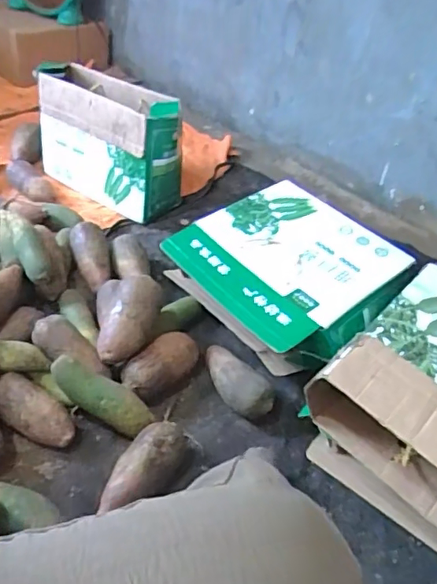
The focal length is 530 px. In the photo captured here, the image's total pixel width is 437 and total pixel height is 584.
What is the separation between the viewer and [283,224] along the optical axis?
104.9cm

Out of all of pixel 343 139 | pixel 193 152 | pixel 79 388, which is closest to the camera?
pixel 79 388

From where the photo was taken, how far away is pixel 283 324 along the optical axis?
0.889m

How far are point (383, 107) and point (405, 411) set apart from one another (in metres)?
0.815

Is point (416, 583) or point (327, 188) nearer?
point (416, 583)

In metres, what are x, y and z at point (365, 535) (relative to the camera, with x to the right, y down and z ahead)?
(0.204, 0.337, 0.752)

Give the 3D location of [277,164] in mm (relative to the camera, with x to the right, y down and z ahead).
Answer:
(162, -351, 1455)

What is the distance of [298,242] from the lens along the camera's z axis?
3.310 feet

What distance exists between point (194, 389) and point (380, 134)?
761mm

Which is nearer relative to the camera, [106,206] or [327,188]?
[106,206]

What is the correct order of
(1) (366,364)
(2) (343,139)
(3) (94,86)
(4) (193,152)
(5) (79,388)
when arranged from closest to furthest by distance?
(1) (366,364) → (5) (79,388) → (3) (94,86) → (2) (343,139) → (4) (193,152)

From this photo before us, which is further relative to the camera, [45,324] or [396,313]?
[45,324]

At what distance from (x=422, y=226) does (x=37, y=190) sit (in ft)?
2.980

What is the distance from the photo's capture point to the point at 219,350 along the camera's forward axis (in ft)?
3.073

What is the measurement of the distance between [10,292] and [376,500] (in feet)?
2.184

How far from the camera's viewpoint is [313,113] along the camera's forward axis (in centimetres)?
134.3

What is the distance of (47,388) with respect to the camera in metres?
0.825

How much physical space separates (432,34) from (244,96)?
619mm

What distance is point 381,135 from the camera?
4.080 feet

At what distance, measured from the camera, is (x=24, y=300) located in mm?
911

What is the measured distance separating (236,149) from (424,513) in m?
1.037

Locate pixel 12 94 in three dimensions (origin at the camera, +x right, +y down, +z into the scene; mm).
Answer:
(-619, -595, 1564)

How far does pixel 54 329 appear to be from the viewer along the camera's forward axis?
2.802 ft
